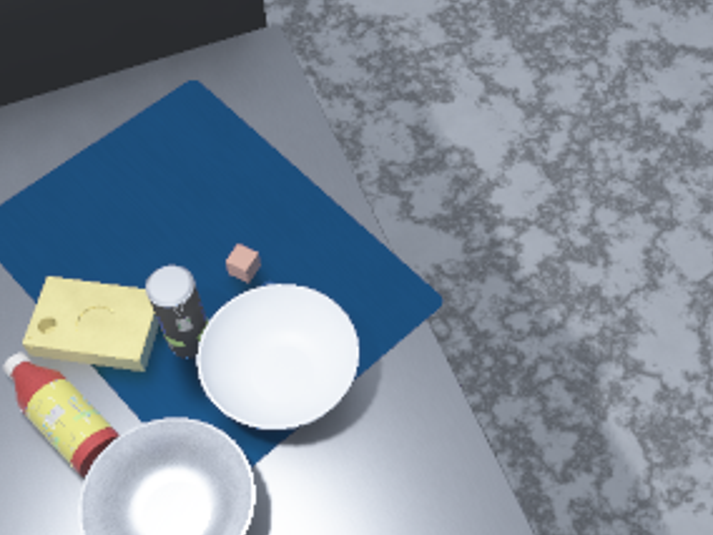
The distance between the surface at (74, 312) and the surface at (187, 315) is 17 centimetres.
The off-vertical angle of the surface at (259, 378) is 88 degrees.
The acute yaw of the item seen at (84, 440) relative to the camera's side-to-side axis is 45 degrees.
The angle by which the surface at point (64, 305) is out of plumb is 89 degrees.
